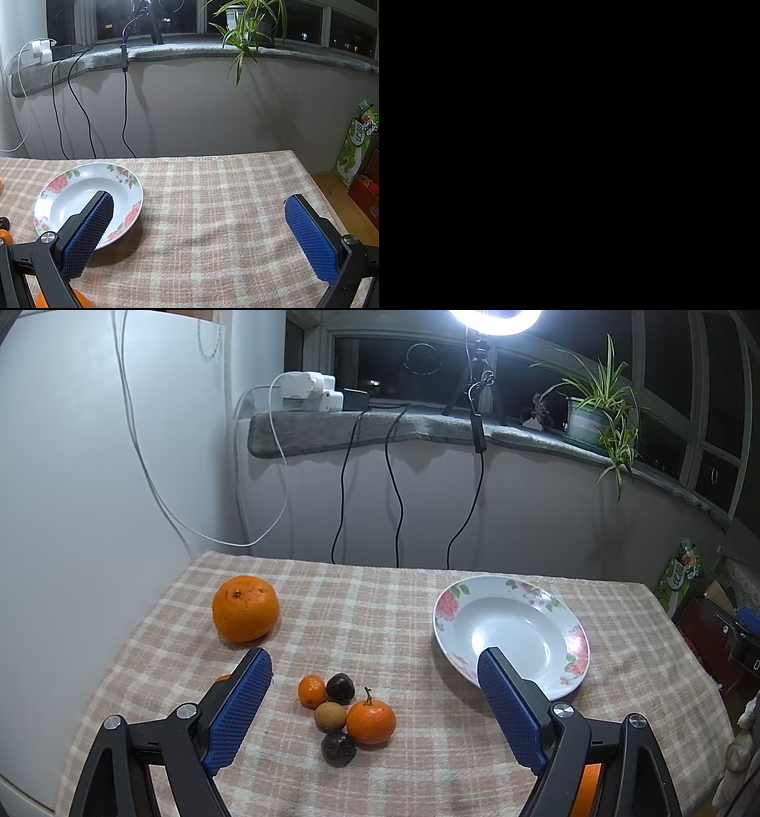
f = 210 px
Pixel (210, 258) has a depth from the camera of 23.2 cm.
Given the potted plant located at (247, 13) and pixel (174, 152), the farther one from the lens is pixel (174, 152).
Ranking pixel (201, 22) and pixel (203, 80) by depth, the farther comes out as pixel (201, 22).
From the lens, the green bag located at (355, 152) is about 56.8 cm away.
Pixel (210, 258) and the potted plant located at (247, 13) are 47.1 cm apart.
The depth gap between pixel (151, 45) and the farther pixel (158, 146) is 9.8 cm.
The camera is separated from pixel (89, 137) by 57.8 cm.
